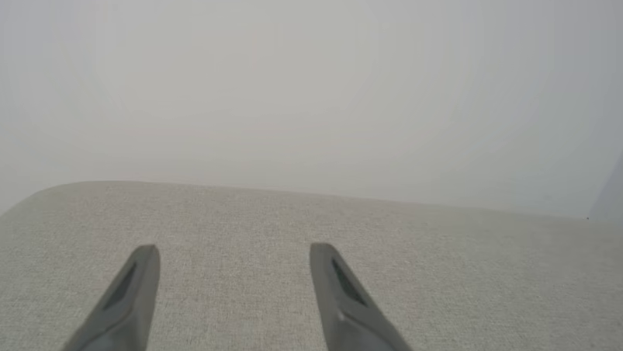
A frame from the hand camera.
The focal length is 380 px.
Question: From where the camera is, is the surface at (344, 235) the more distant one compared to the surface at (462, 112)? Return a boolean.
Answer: False

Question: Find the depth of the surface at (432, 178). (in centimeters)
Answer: About 77 cm.

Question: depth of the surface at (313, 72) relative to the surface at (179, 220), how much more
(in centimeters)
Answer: About 26 cm.

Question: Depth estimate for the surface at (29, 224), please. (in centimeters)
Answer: About 37 cm.

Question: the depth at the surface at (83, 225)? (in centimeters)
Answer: About 37 cm.

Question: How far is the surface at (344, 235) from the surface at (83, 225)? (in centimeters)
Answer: About 28 cm.

